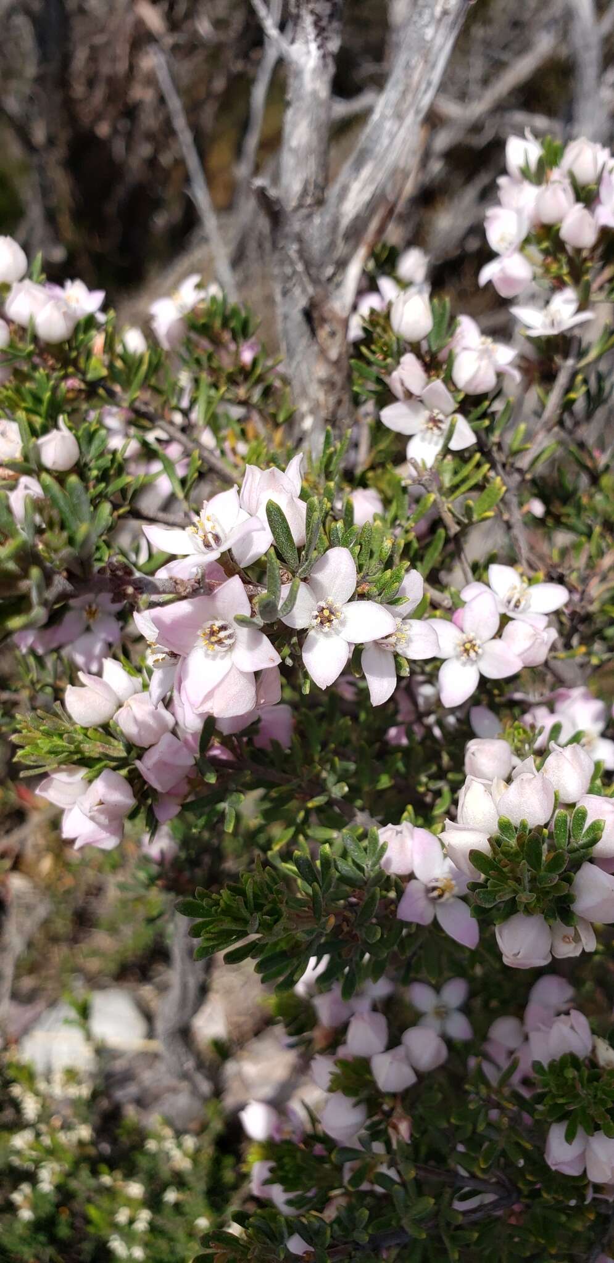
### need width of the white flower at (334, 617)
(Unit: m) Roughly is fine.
0.02 m wide.

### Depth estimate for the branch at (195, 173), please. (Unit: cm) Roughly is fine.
Estimated at 42 cm.

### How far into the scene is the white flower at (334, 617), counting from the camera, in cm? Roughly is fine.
It's roughly 17 cm from the lens.

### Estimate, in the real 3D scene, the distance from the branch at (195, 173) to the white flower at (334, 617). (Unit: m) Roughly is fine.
Roughly 0.32 m.

